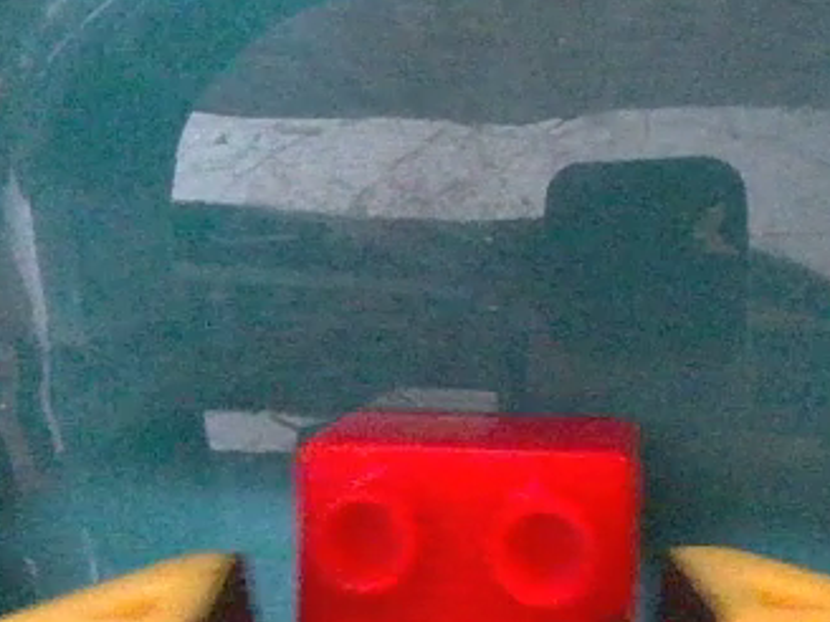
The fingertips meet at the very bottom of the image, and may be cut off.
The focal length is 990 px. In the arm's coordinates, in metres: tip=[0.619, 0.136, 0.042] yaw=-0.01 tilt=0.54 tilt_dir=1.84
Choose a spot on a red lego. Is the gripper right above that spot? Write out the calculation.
Red lego: at (464, 585)
Where the gripper would land: (457, 595)
Gap right in the image ≈ 0.002 m
Gap up in the image ≈ 0.003 m
Image right, in the arm's axes = (cos(yaw), sin(yaw)) = (cos(-0.01), sin(-0.01)) = (1.000, -0.010)
Image up, in the arm's axes = (-sin(yaw), cos(yaw)) = (0.010, 1.000)
Move = gap right · image right + gap up · image up = 0.002 · (1.000, -0.010) + 0.003 · (0.010, 1.000) = (0.002, 0.003) m
New position = tip + move = (0.619, 0.136) + (0.002, 0.003) = (0.621, 0.139) m
Distance to move = √(0.002² + 0.003²) = 0.004 m
Lined up (within 0.02 m)? 0.004 < 0.02, so yes
